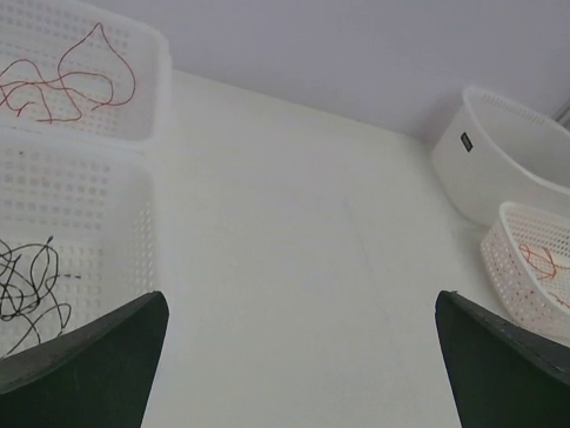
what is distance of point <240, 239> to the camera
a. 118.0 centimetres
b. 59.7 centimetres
b. 59.7 centimetres
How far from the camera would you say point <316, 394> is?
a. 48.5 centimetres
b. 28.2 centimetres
a. 48.5 centimetres
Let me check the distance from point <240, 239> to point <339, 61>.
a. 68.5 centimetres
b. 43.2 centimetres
b. 43.2 centimetres
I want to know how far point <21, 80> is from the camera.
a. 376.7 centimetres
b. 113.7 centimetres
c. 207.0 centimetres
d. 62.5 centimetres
d. 62.5 centimetres
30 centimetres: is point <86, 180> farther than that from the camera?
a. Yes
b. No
a. Yes
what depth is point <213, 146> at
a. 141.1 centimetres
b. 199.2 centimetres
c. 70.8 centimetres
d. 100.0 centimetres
c. 70.8 centimetres
